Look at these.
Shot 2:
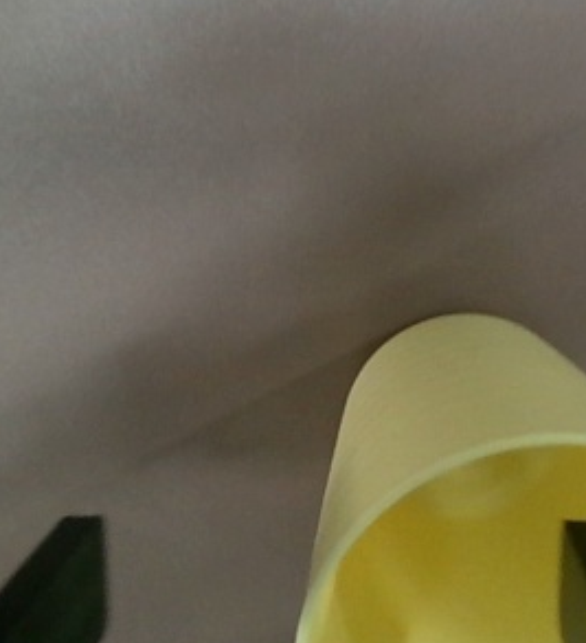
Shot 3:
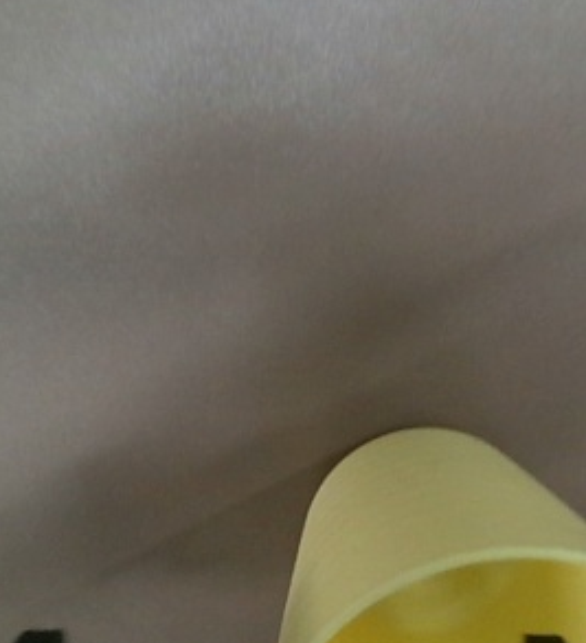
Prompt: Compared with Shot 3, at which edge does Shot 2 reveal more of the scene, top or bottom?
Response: Bottom

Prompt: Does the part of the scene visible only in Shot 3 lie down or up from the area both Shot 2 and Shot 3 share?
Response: Up

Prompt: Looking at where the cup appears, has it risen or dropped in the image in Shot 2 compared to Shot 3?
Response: Risen

